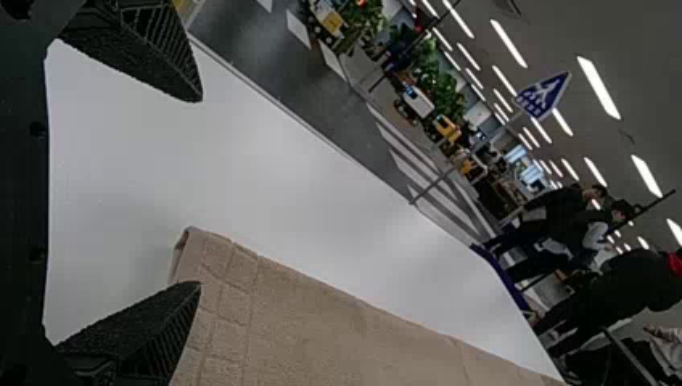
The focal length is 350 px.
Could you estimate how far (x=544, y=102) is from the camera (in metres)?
3.131

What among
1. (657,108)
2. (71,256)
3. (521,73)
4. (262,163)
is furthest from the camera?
(521,73)

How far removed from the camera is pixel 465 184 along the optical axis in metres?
6.182

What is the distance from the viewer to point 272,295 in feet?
1.043

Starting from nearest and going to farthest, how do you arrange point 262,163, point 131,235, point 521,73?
point 131,235 < point 262,163 < point 521,73

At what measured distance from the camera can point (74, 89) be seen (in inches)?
12.70

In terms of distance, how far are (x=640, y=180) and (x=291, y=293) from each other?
7031 millimetres

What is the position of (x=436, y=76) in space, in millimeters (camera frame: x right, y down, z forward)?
(1667, -2016, 6073)

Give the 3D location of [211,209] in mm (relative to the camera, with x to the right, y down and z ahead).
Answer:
(-131, 18, 350)

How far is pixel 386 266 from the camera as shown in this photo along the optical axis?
554 millimetres

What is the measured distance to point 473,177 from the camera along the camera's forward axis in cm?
615.8

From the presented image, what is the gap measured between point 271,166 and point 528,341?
29.01 inches

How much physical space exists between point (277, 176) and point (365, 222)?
191 mm

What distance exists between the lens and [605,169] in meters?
5.770

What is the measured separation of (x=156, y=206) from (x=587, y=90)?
5.868m

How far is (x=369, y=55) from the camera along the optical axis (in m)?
6.423

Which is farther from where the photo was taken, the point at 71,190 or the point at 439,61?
the point at 439,61

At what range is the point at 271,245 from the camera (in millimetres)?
380

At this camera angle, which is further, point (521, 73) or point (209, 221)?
point (521, 73)

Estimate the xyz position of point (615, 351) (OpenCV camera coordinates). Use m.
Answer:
(2.490, 1.455, 3.134)

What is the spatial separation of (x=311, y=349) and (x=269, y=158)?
28.5cm

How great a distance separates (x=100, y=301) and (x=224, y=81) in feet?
1.431

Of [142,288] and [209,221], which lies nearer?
[142,288]
